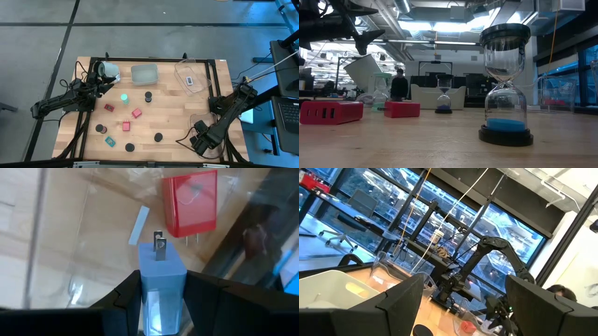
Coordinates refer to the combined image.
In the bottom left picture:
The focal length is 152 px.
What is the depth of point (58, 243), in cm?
15.7
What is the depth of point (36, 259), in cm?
15.8
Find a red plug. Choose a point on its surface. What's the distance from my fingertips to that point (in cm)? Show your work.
Where the fingertips would meet: at (163, 277), depth ≈ 10.9 cm
Red plug: at (191, 202), depth ≈ 14.3 cm
Ahead = object depth - fingertip depth = 14.3 - 10.9 = 3.4 cm
Right of the fingertips ≈ 3.0 cm
Down from the fingertips ≈ -6.5 cm
Straight-line distance = sqrt(ahead^2 + right^2 + down^2) = sqrt(3.4^2 + 3.0^2 + (-6.5)^2) = 7.9 cm
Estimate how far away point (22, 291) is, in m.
0.169
